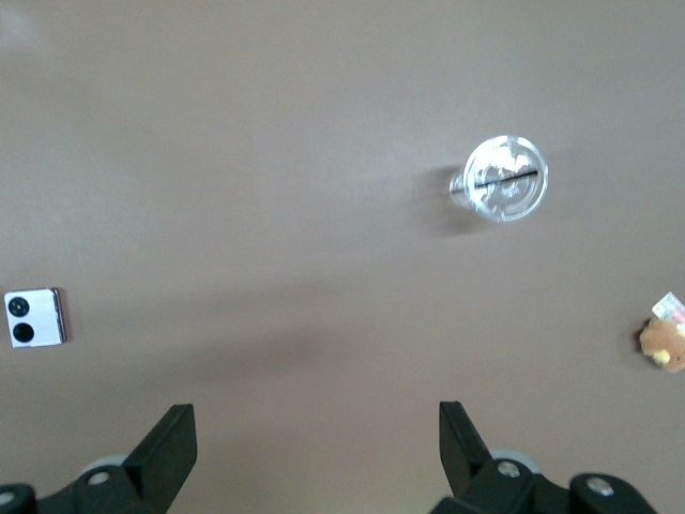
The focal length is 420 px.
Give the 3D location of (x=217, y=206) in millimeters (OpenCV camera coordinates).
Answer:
(-191, -79, 621)

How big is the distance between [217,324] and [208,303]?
0.119 ft

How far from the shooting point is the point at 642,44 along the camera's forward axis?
0.59 metres

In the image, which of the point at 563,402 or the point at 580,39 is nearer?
the point at 580,39

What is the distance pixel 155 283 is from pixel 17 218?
229mm

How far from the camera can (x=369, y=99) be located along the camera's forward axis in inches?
23.82

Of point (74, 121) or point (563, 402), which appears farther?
point (563, 402)

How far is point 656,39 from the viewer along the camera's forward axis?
593 mm

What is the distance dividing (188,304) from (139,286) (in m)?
0.08

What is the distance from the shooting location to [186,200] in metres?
0.62

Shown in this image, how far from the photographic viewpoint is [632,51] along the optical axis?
23.43 inches

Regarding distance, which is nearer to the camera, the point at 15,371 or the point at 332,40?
the point at 332,40

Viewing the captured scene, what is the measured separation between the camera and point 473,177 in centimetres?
48.7

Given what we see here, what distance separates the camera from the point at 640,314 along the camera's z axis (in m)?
0.63

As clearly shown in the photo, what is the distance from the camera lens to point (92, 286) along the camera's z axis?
63.3cm

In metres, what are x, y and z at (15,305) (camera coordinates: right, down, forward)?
(-0.497, 0.071, 0.619)

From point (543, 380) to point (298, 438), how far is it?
39.7 centimetres

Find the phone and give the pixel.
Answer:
[34, 317]
